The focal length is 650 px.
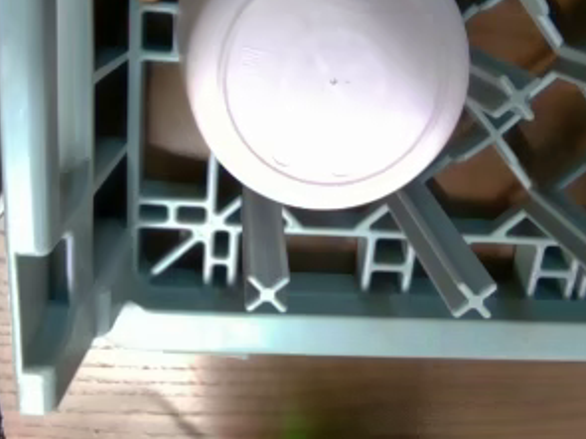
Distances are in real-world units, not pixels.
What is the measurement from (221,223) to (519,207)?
0.111 m

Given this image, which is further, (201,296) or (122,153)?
(201,296)

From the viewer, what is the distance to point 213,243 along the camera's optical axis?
238 millimetres

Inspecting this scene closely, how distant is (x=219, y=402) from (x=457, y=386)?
0.345 ft

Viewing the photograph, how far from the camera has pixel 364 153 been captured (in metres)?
0.128

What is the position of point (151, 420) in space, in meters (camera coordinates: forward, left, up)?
(0.285, 0.061, -0.086)

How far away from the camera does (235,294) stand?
0.243 meters

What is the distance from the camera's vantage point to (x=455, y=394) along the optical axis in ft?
0.960

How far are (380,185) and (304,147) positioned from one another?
0.018 meters

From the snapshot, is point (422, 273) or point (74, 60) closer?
point (74, 60)

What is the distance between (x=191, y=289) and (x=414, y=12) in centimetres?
15.2

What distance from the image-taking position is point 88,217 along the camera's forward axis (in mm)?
164

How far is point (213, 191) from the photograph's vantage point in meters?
0.230

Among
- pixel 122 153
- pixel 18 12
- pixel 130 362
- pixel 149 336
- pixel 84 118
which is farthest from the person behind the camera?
pixel 130 362

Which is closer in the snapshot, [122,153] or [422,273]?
[122,153]

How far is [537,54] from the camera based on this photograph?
23.1 cm

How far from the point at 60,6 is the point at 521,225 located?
18.5 centimetres

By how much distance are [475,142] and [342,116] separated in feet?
0.370

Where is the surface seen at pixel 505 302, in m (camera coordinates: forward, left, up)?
(0.249, -0.082, -0.032)

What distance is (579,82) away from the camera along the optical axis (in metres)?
0.207

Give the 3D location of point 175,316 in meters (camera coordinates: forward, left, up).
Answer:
(0.235, 0.042, -0.035)

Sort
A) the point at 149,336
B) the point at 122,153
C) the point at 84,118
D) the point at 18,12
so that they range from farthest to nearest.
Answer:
the point at 149,336 → the point at 122,153 → the point at 84,118 → the point at 18,12

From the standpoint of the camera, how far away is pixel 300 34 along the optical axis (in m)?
0.119
